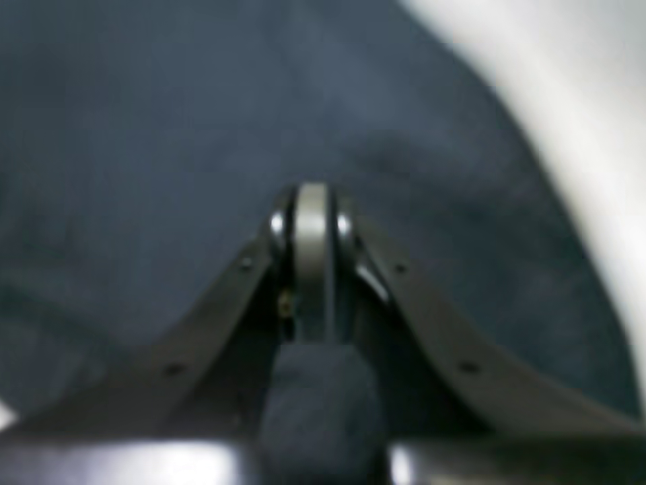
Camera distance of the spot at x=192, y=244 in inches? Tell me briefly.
Approximately 9.0 in.
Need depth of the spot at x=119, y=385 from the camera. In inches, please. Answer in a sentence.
The camera is 2.0 in from the spot at x=119, y=385.
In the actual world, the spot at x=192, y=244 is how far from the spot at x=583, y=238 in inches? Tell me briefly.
Approximately 11.0 in.
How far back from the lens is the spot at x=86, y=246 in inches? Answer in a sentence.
It's roughly 8.5 in from the lens.
